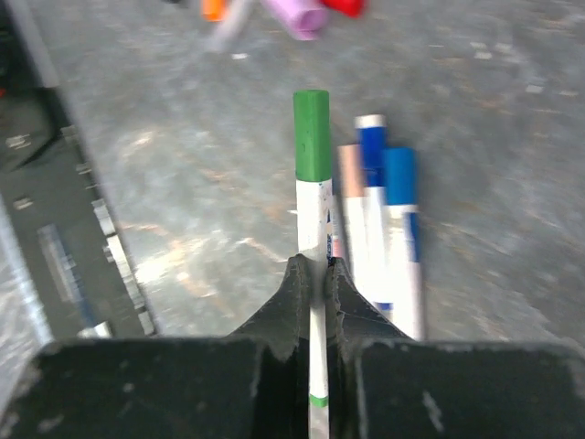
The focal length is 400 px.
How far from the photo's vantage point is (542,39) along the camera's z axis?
0.609ft

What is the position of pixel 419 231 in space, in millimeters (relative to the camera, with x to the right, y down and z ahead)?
(72, 7, 219)

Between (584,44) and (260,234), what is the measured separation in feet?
0.678

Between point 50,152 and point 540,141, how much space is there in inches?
14.47

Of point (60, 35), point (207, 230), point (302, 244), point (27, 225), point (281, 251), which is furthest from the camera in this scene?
point (27, 225)

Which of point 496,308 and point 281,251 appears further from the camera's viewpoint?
point 281,251

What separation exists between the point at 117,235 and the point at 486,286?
0.900 ft

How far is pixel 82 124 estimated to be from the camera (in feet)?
1.107

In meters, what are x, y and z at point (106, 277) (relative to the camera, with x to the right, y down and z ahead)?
(-0.151, 0.048, 0.336)

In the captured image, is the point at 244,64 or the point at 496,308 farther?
the point at 244,64

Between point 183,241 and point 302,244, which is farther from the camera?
point 183,241

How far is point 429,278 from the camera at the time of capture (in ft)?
0.716

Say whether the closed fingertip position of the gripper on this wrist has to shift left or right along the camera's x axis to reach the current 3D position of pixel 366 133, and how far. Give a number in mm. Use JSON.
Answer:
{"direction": "right", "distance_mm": 30}

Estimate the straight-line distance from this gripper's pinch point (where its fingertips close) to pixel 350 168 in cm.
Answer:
9.3

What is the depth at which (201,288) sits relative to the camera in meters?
0.293

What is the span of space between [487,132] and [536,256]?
0.227 ft

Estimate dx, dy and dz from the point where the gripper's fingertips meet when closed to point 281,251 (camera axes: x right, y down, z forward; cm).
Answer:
(-1.8, 0.3, 11.2)

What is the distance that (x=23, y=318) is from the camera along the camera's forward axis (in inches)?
15.14

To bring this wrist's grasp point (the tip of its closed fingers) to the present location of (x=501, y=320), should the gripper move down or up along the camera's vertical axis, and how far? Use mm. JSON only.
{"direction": "down", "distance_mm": 37}

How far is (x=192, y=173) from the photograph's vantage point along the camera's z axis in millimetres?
290

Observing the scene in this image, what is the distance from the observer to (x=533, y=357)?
0.032 metres

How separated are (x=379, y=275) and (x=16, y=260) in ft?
1.126

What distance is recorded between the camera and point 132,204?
0.318 meters

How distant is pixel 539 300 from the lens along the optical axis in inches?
7.61

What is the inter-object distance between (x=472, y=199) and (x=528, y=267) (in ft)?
0.148

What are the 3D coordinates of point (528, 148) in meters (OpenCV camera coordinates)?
(0.121, -0.036, 0.191)

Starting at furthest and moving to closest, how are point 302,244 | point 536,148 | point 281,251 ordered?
point 281,251, point 536,148, point 302,244
